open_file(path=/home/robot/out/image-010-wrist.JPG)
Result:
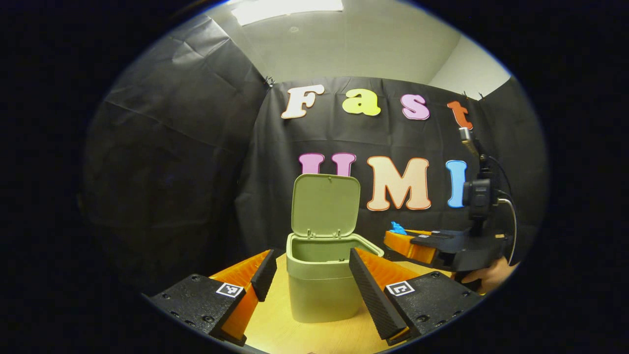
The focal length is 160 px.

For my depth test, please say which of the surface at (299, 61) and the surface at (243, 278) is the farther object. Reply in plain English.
The surface at (299, 61) is further.
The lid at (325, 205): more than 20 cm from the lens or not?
Yes
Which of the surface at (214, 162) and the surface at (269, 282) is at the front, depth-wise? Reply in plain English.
I'd say the surface at (269, 282).
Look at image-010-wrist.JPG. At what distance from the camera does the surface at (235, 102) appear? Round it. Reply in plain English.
Around 65 cm.
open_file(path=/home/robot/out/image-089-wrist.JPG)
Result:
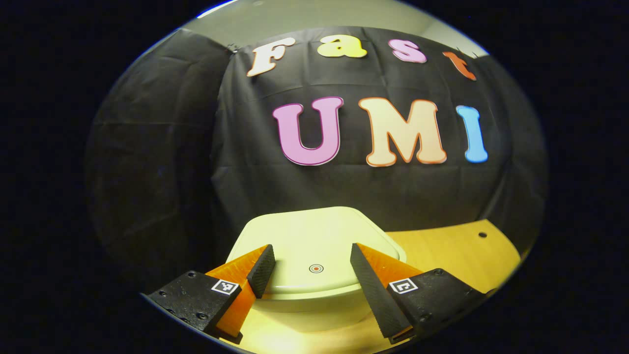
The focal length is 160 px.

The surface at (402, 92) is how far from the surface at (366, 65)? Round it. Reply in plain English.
My estimate is 20 cm.
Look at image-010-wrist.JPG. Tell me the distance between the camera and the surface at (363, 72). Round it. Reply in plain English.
Somewhere near 139 cm.
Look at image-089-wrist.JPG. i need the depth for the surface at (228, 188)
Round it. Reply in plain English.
I'd estimate 69 cm.
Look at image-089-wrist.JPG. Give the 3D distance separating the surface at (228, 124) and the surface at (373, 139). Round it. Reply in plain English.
About 68 cm, straight-line.
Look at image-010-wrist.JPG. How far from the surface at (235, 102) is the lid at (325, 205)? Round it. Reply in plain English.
Looks like 73 cm.
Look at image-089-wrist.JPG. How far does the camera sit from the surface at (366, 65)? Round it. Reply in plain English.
I'd estimate 46 cm.
